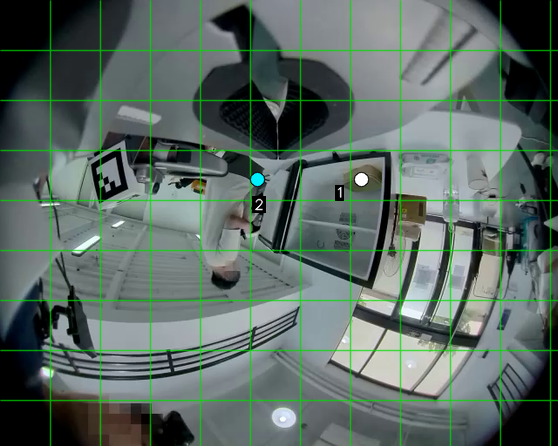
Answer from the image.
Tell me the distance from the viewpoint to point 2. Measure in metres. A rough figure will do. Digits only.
0.98
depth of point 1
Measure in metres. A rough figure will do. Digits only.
0.46
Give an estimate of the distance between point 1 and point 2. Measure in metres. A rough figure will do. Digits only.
0.74
